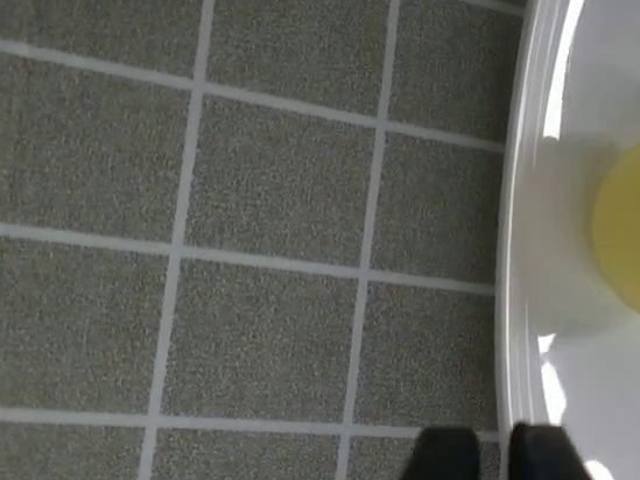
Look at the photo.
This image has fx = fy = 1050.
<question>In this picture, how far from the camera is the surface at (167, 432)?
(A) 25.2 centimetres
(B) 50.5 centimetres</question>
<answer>A</answer>
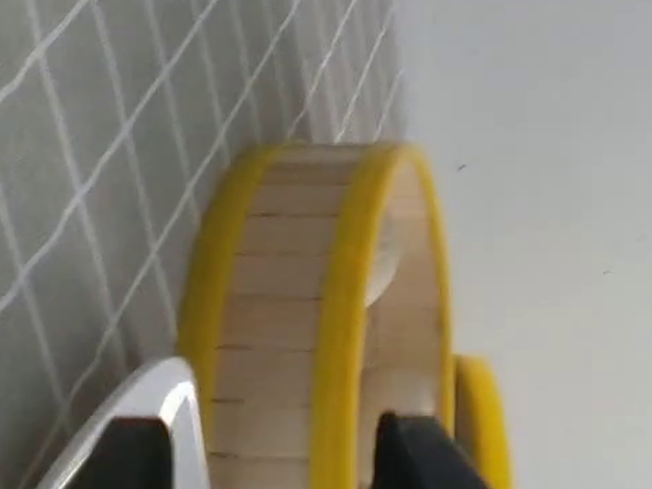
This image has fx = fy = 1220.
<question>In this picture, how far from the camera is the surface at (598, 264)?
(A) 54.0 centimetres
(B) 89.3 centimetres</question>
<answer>B</answer>
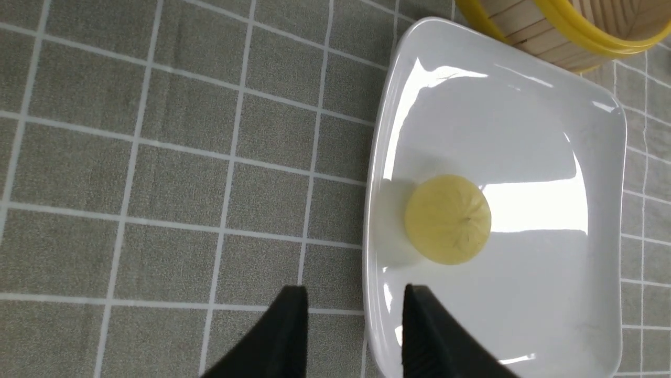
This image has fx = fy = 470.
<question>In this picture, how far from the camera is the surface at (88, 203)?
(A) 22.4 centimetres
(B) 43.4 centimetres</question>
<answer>A</answer>
